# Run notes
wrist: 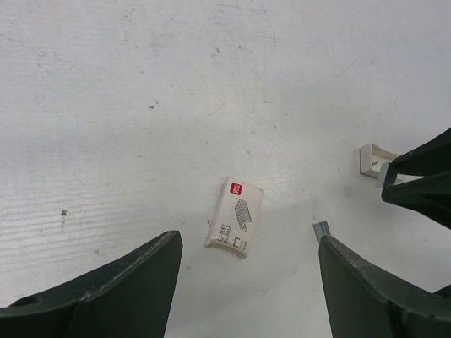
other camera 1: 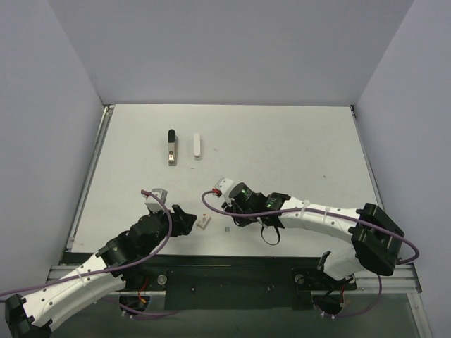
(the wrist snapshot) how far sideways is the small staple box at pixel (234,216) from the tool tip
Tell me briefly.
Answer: It's 15 mm to the left.
